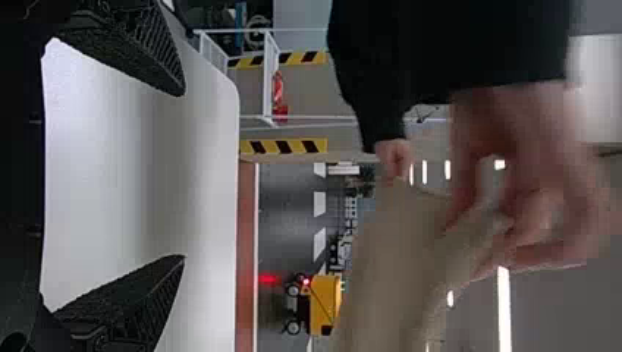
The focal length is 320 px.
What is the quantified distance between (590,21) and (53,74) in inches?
127.34

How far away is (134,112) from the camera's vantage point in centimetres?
34.5

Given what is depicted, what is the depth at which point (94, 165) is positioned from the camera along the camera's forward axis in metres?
0.293

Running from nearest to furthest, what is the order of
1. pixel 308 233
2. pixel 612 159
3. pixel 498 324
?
pixel 612 159
pixel 498 324
pixel 308 233

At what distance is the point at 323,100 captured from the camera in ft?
7.233

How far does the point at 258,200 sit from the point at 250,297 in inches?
37.66

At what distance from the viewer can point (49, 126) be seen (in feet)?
0.826

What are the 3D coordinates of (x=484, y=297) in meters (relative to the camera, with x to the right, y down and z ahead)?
(2.408, 1.698, 4.368)

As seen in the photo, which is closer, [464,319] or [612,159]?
[612,159]

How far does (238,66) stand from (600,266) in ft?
9.699

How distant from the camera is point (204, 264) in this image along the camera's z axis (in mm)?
491

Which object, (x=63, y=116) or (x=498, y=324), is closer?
(x=63, y=116)

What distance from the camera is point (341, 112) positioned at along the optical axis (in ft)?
7.139

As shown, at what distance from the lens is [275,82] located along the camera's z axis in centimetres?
202.5

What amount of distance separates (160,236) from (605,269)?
292.3cm

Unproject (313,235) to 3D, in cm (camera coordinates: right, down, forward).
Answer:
(4.4, 126.6, 663.4)

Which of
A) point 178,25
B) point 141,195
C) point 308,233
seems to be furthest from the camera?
point 308,233

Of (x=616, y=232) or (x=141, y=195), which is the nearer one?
(x=141, y=195)

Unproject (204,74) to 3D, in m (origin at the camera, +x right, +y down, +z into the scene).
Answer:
(-0.169, -0.160, 0.502)

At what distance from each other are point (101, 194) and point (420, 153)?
2278 mm

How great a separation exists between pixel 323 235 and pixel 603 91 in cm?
689.2

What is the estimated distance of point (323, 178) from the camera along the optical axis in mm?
8471

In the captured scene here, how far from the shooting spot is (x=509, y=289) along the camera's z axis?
3.566m
